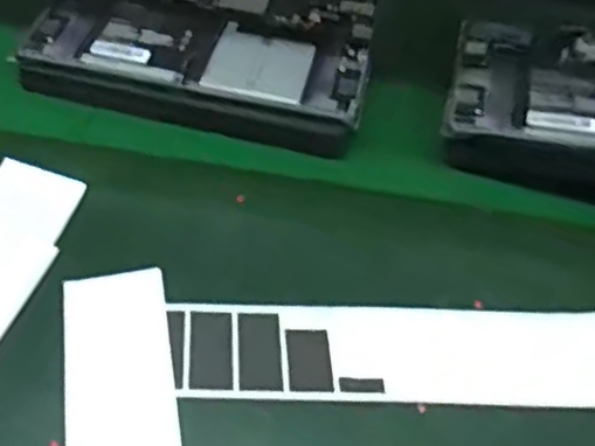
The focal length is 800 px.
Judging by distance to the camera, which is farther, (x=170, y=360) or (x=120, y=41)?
(x=120, y=41)

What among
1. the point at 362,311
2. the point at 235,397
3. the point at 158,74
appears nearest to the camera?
the point at 235,397

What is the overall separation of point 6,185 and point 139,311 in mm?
130

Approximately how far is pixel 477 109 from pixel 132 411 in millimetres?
310

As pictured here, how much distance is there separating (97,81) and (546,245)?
0.322 metres

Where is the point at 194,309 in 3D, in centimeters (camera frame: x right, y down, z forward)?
(-6.0, 5.0, 45.8)

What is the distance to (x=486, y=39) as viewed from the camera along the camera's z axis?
2.070 ft

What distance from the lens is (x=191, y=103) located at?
0.560 meters

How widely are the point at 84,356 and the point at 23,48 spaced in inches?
9.99

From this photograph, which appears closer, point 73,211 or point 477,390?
point 477,390

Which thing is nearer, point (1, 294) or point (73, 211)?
point (1, 294)

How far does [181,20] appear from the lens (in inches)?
24.25

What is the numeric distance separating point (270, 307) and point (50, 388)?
13.1cm

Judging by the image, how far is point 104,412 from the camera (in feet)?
1.349

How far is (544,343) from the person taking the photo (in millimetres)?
469

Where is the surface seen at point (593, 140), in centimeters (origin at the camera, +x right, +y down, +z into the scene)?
(18.7, -5.4, 53.4)

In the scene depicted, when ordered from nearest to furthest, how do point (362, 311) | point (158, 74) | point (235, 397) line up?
point (235, 397) → point (362, 311) → point (158, 74)

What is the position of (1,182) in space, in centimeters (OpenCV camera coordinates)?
(-19.1, -2.6, 49.5)

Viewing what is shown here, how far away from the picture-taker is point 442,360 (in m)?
0.455

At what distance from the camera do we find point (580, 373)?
45.9 cm

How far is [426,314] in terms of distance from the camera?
0.477 m

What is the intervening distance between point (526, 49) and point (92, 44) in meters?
0.329

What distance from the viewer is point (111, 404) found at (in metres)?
0.414
